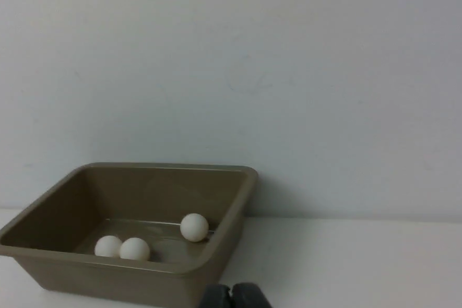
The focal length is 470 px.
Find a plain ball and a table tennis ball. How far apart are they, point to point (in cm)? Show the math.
Plain ball: at (104, 243), depth ≈ 64.6 cm
Table tennis ball: at (195, 223), depth ≈ 65.5 cm
Difference across the image ≈ 12.6 cm
Depth difference = 65.5 - 64.6 = 0.9 cm
Total distance = sqrt(difference across the image^2 + depth difference^2) = sqrt(12.6^2 + 0.9^2) = 12.6 cm
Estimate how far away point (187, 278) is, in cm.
50.6
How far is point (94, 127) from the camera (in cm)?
71.7
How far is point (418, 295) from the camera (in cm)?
51.9
